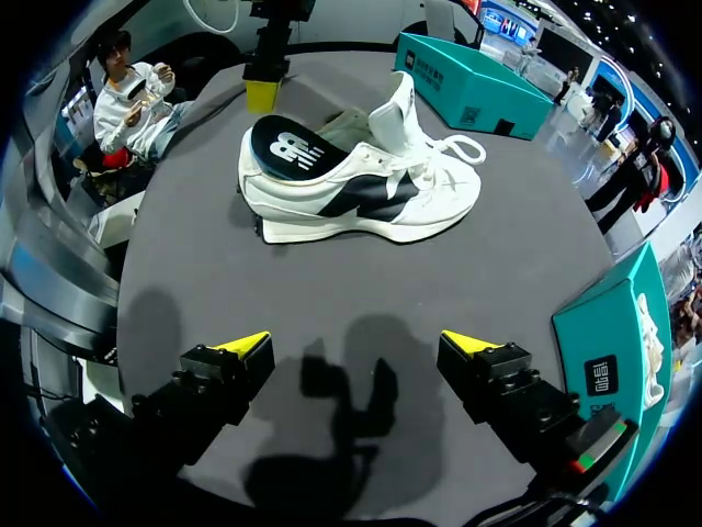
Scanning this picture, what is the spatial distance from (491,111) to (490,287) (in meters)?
0.38

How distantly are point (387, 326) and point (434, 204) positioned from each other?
0.462 ft

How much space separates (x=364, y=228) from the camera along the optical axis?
0.868 ft

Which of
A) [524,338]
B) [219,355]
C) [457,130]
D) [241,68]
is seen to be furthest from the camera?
[241,68]

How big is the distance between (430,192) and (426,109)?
33.3 centimetres

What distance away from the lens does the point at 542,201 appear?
335 mm

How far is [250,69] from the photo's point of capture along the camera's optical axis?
111 millimetres

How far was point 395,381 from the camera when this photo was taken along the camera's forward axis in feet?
0.66

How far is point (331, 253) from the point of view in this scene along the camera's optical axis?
0.26 metres

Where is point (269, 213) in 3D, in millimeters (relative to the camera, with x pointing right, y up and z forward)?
(-87, 39, 220)

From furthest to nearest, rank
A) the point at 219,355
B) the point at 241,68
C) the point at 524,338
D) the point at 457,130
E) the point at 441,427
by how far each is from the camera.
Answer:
the point at 241,68 → the point at 457,130 → the point at 524,338 → the point at 441,427 → the point at 219,355

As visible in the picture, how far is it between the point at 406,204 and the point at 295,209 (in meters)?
0.11

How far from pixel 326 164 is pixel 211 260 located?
180 millimetres

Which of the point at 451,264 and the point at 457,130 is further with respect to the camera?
the point at 457,130

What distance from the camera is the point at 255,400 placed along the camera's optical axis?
18.1 cm

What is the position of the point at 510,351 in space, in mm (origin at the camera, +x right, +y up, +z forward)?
(56, -36, 65)

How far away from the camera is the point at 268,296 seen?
9.15 inches

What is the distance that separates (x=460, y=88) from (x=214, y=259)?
1.636 ft

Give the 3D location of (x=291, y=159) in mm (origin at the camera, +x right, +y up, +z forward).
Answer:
(-57, 82, 187)

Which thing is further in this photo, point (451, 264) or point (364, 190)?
point (451, 264)

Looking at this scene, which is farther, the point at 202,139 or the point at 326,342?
the point at 202,139

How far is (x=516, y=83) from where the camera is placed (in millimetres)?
406

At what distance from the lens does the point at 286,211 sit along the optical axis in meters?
0.21
